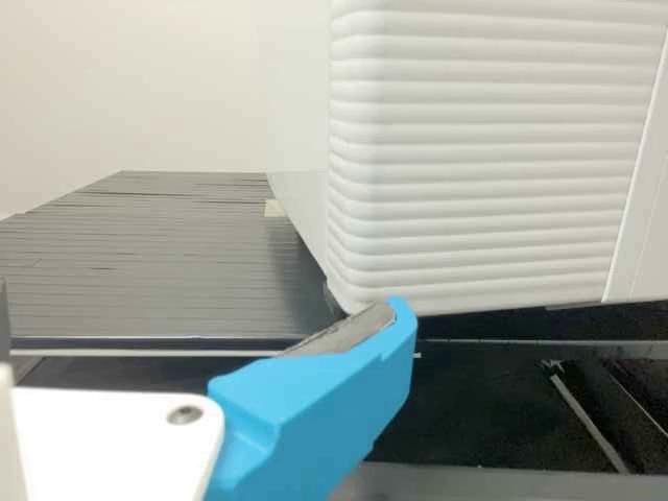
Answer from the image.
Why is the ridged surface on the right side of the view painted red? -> It isn't red; the ridged surface on the right is white.
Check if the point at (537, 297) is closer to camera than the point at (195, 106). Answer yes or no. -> Yes
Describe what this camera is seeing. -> A large white object with horizontal ridges and a rounded corner stands on a dark, striped surface, with a plain pale wall behind. In front of it, a blue gripper finger with a grey pad reaches in from the bottom, next to a white part with a screw. Below the surface's front edge there is a darker area.
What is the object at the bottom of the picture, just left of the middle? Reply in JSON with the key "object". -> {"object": "blue gripper finger with a grey pad"}
